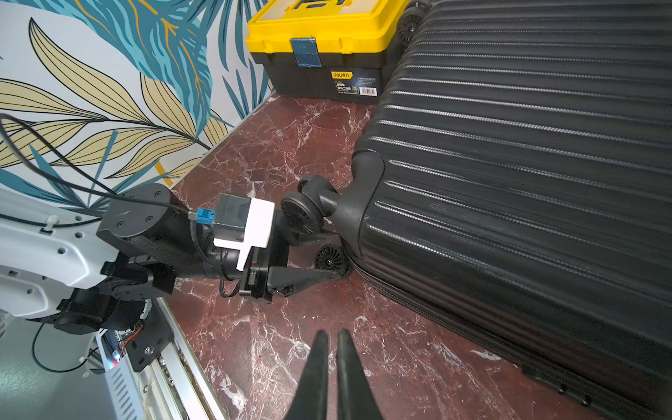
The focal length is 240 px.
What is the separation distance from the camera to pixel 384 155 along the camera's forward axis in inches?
8.32

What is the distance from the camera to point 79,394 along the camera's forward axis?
0.401 metres

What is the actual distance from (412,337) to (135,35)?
760 millimetres

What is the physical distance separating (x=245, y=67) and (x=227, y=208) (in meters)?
0.669

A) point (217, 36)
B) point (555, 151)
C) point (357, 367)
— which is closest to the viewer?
point (357, 367)

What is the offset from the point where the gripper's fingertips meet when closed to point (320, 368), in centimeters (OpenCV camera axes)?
(-0.4, -0.4, -2.2)

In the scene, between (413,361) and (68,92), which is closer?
(413,361)

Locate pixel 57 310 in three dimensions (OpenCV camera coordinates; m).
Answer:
(-0.352, 0.124, 0.302)

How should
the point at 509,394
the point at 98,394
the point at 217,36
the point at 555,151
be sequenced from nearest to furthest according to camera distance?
the point at 555,151 < the point at 509,394 < the point at 98,394 < the point at 217,36

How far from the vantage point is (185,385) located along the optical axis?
0.369m

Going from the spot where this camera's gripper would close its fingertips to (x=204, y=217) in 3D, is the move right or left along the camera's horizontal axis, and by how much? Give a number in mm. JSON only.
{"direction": "left", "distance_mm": 113}

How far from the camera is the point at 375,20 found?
0.426m

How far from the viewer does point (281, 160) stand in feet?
1.856

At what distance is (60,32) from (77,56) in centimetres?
3.7

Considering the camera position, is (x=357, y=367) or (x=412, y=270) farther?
(x=412, y=270)

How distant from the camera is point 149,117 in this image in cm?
58.5

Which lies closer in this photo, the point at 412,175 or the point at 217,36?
the point at 412,175

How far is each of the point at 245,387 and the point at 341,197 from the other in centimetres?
32.1

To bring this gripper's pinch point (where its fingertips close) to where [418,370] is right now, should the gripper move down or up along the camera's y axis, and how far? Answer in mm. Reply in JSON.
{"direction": "down", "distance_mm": 147}

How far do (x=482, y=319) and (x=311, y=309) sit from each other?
25.4 centimetres

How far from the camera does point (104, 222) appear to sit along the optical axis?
0.724ft

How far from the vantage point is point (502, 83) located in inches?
8.37

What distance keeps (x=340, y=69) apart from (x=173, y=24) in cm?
39.9

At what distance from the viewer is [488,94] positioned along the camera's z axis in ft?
0.693

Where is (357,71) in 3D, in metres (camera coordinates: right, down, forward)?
(0.058, -0.278, 0.518)

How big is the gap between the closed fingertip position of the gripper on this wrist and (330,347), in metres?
0.287

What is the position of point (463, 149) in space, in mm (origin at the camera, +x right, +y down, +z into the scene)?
(109, -44, 192)
